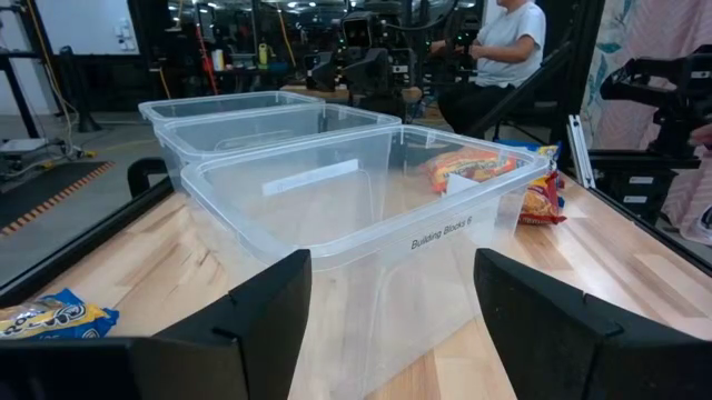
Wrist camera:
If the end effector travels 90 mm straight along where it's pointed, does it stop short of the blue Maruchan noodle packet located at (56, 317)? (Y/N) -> Y
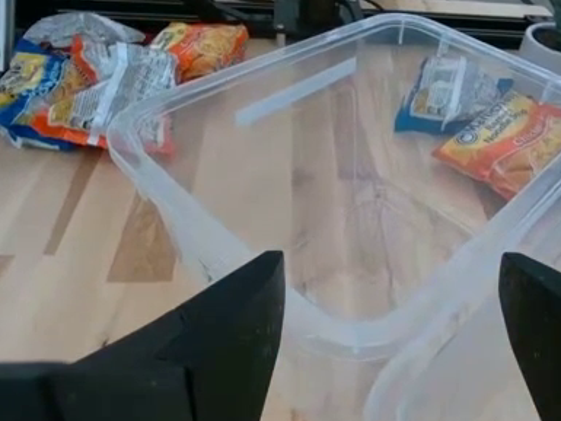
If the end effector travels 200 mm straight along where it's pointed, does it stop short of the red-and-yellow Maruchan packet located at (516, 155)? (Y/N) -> Y
